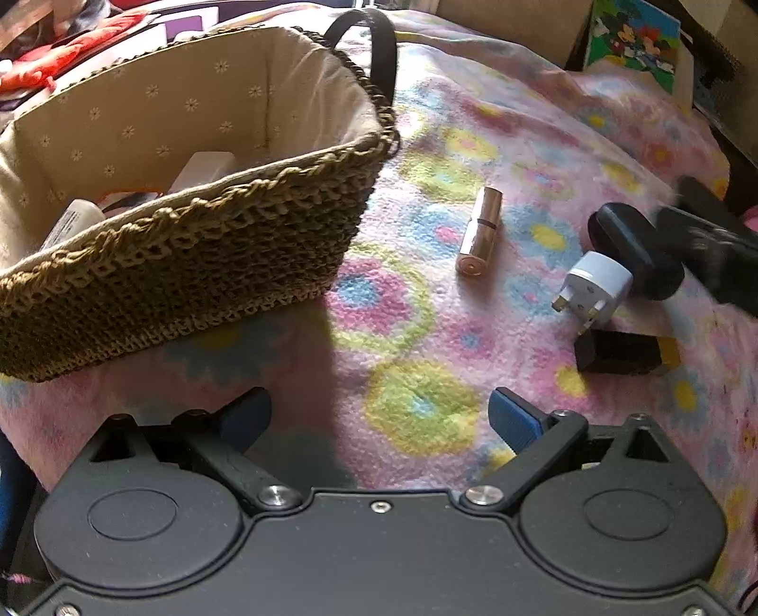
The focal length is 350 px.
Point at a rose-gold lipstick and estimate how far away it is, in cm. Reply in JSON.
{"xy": [479, 232], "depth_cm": 20.5}
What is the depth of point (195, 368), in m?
0.15
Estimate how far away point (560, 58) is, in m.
0.60
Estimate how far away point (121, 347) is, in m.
0.13
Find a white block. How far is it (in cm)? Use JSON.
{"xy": [204, 168], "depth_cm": 18.4}
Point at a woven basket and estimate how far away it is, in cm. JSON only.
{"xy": [189, 247], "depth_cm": 9.2}
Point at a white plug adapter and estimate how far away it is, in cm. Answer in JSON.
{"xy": [597, 289], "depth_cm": 17.6}
